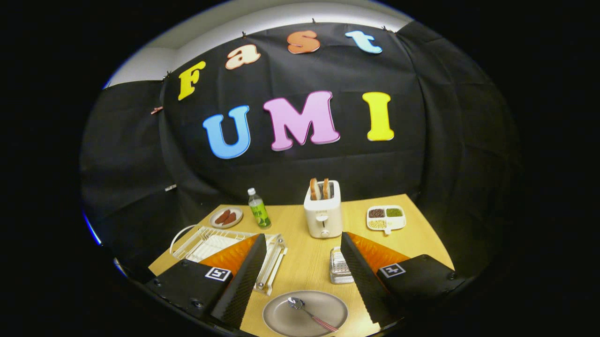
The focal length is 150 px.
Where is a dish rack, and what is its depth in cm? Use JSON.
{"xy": [209, 240], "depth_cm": 54.0}
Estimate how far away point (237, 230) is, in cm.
63.0
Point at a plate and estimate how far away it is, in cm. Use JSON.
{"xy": [236, 209], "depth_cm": 78.6}
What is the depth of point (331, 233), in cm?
49.7
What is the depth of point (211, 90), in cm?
65.3
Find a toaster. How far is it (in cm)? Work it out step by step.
Pixel: (321, 209)
Endpoints: (304, 210), (341, 208)
Size in the image = √((341 - 304)² + (210 - 208)²) = 37 px
Physical size ≈ 11.8 cm
Depth = focal length × physical size / size in the image = 150 × 11.8 / 37 = 47.8 cm
